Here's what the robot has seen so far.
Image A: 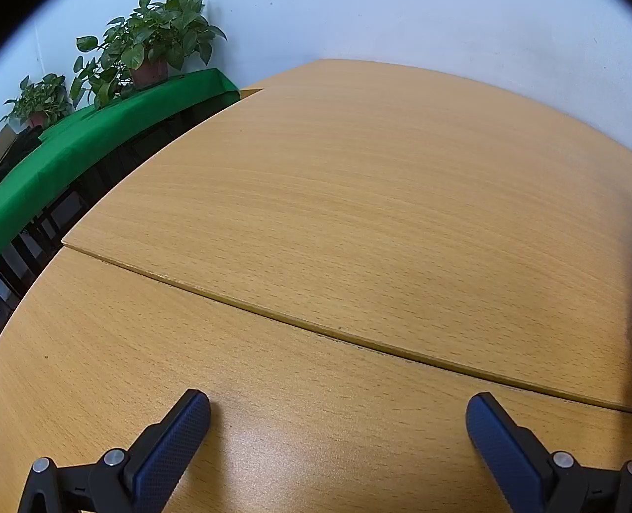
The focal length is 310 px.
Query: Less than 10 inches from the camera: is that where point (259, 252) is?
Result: yes
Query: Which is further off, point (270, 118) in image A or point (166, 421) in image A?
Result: When point (270, 118) in image A and point (166, 421) in image A are compared by camera distance, the farther is point (270, 118) in image A.
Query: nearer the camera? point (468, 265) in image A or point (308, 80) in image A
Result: In the comparison between point (468, 265) in image A and point (308, 80) in image A, the closer to the camera is point (468, 265) in image A.
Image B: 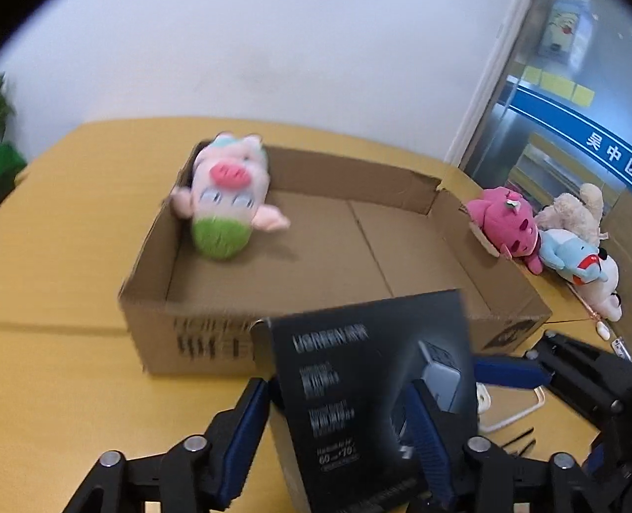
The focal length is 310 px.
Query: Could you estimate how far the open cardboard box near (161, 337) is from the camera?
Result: From the lens, the open cardboard box near (161, 337) is about 6.8 inches away.
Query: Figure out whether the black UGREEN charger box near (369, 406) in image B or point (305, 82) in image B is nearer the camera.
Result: For point (305, 82) in image B versus the black UGREEN charger box near (369, 406) in image B, closer to the camera is the black UGREEN charger box near (369, 406) in image B.
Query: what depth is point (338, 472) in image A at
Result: The distance from the camera to point (338, 472) in image A comes out to 3.4 inches.
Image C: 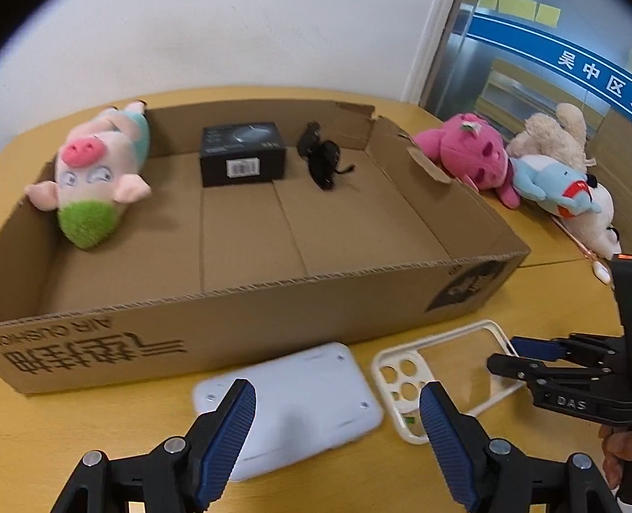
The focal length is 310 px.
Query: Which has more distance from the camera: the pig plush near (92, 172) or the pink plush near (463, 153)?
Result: Comparing the pink plush near (463, 153) with the pig plush near (92, 172), the object at greater depth is the pink plush.
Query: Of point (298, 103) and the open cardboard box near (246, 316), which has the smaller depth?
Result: For point (298, 103) versus the open cardboard box near (246, 316), closer to the camera is the open cardboard box near (246, 316).
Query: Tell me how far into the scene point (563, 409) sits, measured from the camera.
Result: The camera sees point (563, 409) at a depth of 4.9 inches.
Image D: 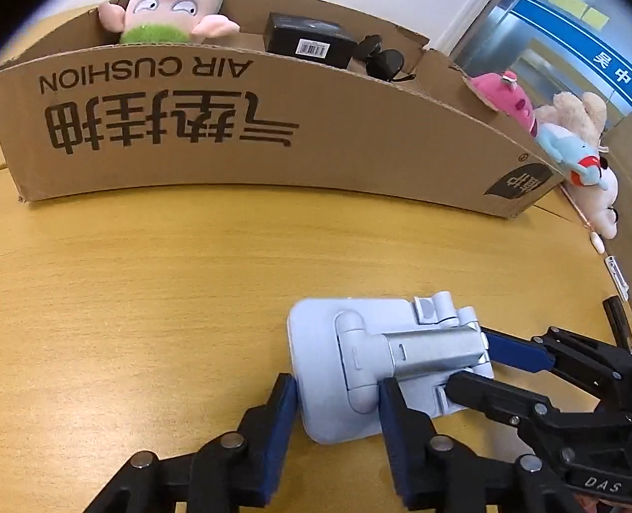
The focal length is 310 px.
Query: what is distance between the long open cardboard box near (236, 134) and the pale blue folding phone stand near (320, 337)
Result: Between the long open cardboard box near (236, 134) and the pale blue folding phone stand near (320, 337), the distance is 4.1 inches.
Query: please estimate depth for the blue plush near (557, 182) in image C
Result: The distance from the camera to the blue plush near (557, 182) in image C comes out to 15.6 inches.
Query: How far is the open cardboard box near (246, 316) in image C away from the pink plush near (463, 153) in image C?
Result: distance from the open cardboard box near (246, 316) in image C to the pink plush near (463, 153) in image C is roughly 17.8 inches
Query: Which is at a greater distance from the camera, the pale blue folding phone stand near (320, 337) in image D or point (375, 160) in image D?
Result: Of the pale blue folding phone stand near (320, 337) in image D and point (375, 160) in image D, the more distant from the viewpoint is point (375, 160) in image D.
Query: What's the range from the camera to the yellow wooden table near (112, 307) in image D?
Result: Looking through the camera, the yellow wooden table near (112, 307) in image D is about 4.5 inches away.
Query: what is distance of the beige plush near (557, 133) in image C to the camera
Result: The image puts the beige plush near (557, 133) in image C at a depth of 16.6 inches.
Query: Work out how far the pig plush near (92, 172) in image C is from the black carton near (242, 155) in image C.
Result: Measured in 3D, the distance from the pig plush near (92, 172) in image C to the black carton near (242, 155) in image C is 6.5 inches.
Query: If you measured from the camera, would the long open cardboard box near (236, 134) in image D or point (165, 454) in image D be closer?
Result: Looking at the long open cardboard box near (236, 134) in image D and point (165, 454) in image D, what sits nearer the lens is point (165, 454) in image D.
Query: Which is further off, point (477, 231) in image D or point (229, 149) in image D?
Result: When point (477, 231) in image D and point (229, 149) in image D are compared by camera distance, the farther is point (477, 231) in image D.
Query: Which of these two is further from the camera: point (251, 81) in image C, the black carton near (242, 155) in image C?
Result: Between point (251, 81) in image C and the black carton near (242, 155) in image C, the greater distance from the camera belongs to point (251, 81) in image C.
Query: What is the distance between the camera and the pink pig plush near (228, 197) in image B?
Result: The estimated depth of the pink pig plush near (228, 197) in image B from the camera is 11.8 inches.
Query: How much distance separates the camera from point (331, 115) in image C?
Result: Point (331, 115) in image C has a depth from the camera of 17.1 inches.
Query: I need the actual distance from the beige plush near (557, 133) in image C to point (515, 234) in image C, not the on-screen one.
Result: The beige plush near (557, 133) in image C and point (515, 234) in image C sit about 16.4 inches from each other.
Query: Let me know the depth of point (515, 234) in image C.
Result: Seen from the camera, point (515, 234) in image C lies at a depth of 9.2 inches.
